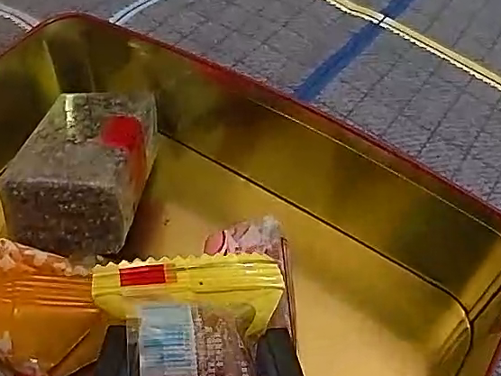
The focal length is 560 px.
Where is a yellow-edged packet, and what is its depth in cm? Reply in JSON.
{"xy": [223, 282], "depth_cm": 11.6}
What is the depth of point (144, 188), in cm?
20.0
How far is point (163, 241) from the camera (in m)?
0.187
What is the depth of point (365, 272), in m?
0.174
